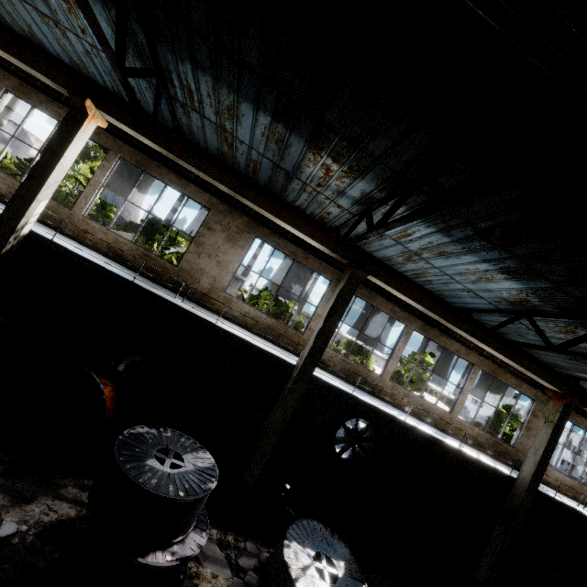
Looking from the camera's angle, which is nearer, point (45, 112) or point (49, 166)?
point (49, 166)

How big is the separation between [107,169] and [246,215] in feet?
17.2

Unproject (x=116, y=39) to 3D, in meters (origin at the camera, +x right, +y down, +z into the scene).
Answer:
(-3.71, -5.30, 6.14)

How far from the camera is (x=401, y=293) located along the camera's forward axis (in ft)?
32.2

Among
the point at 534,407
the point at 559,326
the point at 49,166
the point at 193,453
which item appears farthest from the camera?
the point at 534,407

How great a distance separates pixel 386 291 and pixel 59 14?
1380 centimetres

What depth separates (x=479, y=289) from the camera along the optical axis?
10789mm

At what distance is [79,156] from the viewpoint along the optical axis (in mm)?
25859

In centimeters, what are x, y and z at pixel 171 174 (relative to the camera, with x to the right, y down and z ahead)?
(-464, -453, 1120)

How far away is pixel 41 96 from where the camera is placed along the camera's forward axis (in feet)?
33.9

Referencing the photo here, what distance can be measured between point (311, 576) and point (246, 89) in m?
10.7

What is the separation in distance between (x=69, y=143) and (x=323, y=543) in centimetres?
1186

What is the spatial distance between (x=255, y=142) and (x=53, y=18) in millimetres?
6460

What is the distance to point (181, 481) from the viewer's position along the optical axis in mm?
5324

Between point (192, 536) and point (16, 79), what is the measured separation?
49.1 ft

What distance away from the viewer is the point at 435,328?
13469 mm

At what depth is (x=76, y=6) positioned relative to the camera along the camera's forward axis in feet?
24.0

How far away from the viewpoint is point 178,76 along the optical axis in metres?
7.90

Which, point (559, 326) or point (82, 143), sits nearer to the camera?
point (82, 143)

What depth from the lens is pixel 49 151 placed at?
25.3 ft

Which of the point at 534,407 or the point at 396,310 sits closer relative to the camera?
the point at 396,310

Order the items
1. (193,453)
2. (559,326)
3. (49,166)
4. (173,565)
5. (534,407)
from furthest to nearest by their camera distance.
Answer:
(534,407) → (559,326) → (49,166) → (193,453) → (173,565)

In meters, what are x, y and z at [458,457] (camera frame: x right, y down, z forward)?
(7.80, 7.75, 13.90)
